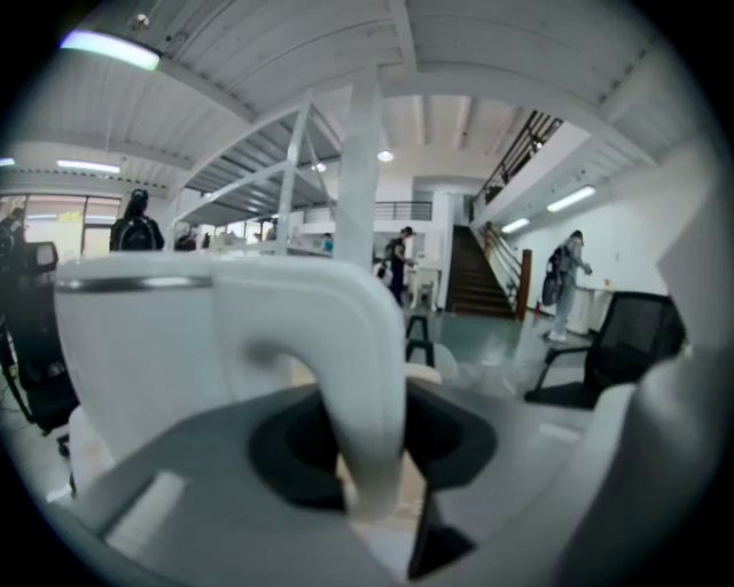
the spot at pixel column 333, row 170 or the spot at pixel column 346, row 251 farther away: the spot at pixel column 333, row 170
the spot at pixel column 493, row 157 distance from viewpoint: 4.51 meters
depth reading for the spot at pixel column 507, row 304: 2.70 meters
farther of the spot at pixel column 437, row 156 and the spot at pixel column 344, row 185: the spot at pixel column 437, row 156
